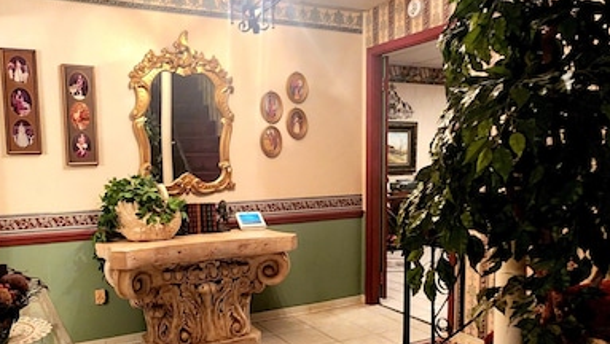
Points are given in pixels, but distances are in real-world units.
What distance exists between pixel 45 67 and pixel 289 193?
2210 mm

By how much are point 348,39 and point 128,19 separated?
6.66ft

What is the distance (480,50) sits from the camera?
1.37m

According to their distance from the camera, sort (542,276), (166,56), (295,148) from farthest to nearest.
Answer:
(295,148)
(166,56)
(542,276)

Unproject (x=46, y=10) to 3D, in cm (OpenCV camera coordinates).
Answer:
(-181, -113, 332)

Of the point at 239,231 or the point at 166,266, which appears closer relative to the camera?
the point at 166,266

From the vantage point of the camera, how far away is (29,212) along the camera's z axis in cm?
324

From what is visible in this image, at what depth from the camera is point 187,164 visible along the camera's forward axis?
12.7ft

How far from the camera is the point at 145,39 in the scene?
12.1 ft

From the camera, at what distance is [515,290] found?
1.50 meters

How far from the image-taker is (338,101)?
4677mm

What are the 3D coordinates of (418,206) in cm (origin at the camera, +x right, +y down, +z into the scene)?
(34, 11, 152)

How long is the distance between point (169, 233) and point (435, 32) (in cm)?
253

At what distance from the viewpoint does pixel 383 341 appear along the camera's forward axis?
3.75 m

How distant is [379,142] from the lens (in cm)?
474

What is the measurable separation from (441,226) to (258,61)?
3.15 m

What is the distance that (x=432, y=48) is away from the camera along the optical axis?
5543 mm

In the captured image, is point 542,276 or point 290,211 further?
point 290,211

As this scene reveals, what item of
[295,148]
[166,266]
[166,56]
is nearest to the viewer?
[166,266]

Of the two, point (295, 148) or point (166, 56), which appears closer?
point (166, 56)

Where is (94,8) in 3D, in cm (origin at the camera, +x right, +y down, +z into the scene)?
(-154, -119, 349)

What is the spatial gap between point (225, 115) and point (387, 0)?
1744 mm

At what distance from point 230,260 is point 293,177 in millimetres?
1257
